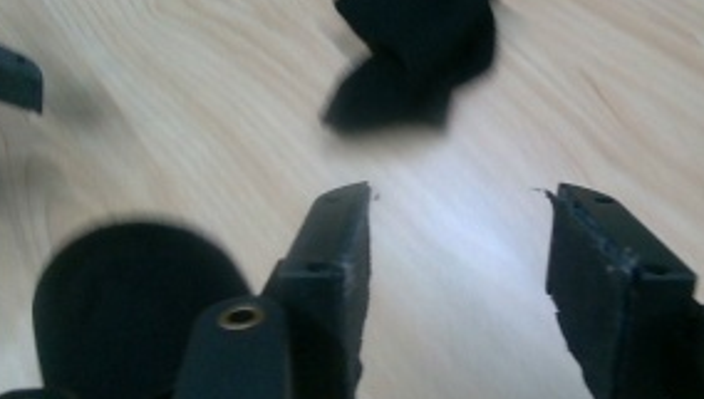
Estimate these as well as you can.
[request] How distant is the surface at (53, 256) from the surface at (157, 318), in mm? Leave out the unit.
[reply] 52
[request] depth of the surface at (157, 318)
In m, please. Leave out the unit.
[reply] 0.207
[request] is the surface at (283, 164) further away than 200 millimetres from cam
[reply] Yep
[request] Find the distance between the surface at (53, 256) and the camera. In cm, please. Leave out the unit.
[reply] 22.3
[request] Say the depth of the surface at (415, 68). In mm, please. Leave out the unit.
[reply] 227
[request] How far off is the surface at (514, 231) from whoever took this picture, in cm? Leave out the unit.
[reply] 20.8
